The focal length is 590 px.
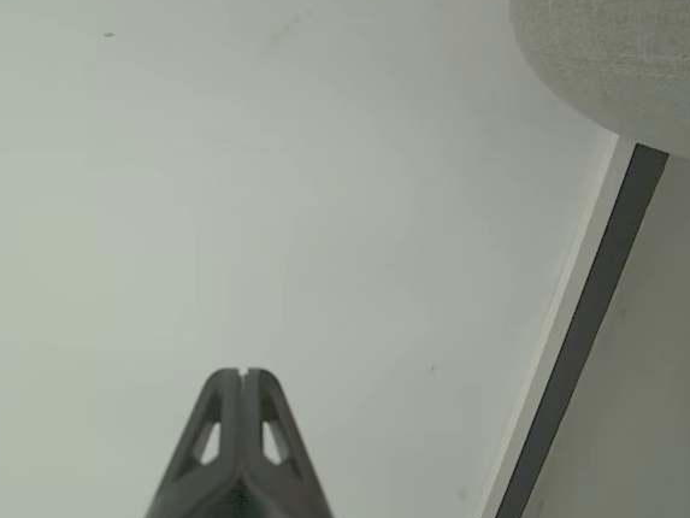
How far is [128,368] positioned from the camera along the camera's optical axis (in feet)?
2.180

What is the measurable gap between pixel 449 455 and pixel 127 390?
44.1 centimetres

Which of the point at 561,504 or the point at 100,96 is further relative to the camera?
the point at 561,504

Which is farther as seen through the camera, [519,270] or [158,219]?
[519,270]

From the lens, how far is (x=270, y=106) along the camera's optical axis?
60.4 centimetres

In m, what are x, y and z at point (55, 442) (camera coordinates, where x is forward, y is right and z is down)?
(0.675, -0.365, 0.229)

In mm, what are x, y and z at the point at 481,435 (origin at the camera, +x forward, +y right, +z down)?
(799, 181, 237)

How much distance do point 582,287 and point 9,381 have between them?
68.5 centimetres

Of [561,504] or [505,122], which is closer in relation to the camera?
[505,122]

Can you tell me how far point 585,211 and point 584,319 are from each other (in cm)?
13.3

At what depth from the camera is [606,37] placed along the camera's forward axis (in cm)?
30.1

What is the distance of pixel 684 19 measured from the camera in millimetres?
250

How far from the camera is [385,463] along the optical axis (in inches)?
30.94

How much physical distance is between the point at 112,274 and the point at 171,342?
106 millimetres

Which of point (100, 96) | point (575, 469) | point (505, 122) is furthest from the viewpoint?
point (575, 469)

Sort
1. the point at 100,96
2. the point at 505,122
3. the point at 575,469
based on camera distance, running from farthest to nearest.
the point at 575,469
the point at 505,122
the point at 100,96

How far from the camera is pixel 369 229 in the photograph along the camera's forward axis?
66.8cm

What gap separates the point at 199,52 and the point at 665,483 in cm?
64.7

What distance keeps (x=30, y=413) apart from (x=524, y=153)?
641mm

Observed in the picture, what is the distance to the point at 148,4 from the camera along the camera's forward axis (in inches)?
21.68

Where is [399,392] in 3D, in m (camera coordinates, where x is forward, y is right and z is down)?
(0.749, 0.067, 0.169)

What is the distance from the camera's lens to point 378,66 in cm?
61.4

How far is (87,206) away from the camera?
595mm
